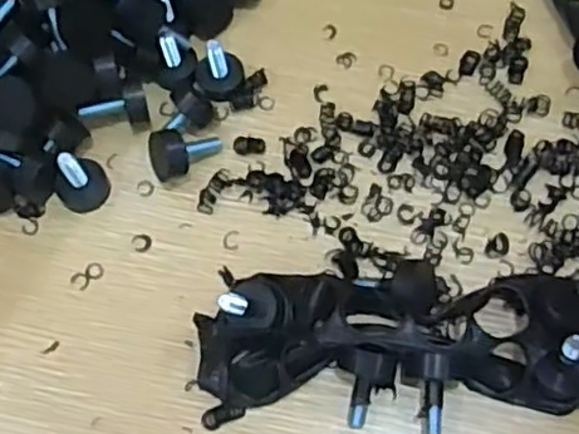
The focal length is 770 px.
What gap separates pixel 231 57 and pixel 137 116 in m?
0.057

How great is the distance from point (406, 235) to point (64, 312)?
0.532ft

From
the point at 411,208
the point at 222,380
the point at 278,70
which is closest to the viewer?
the point at 222,380

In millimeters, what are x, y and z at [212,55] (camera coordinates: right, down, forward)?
(-39, -82, 389)

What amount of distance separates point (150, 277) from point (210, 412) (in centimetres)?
7.0

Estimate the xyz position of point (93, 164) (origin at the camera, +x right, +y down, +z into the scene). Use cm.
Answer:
(-9.5, -2.5, 37.5)

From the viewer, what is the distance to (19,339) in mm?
354

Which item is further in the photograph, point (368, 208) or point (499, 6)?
point (499, 6)

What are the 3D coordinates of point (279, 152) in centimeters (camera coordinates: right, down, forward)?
(-0.5, -3.2, 38.2)

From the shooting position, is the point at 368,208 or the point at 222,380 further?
the point at 368,208

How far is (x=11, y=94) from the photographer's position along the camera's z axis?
1.206ft

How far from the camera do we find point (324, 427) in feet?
1.072

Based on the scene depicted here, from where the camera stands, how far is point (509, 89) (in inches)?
15.22

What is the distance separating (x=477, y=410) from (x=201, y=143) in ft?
0.594

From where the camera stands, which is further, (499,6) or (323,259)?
(499,6)

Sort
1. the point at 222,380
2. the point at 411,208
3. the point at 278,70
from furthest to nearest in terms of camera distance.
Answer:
the point at 278,70
the point at 411,208
the point at 222,380

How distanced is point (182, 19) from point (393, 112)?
12.3cm

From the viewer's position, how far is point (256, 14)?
0.420 m

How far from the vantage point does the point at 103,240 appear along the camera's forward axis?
1.215ft

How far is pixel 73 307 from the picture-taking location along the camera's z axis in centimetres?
35.9

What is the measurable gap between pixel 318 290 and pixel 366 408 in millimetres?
53

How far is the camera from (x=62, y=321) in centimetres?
35.7

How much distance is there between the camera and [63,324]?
356 mm
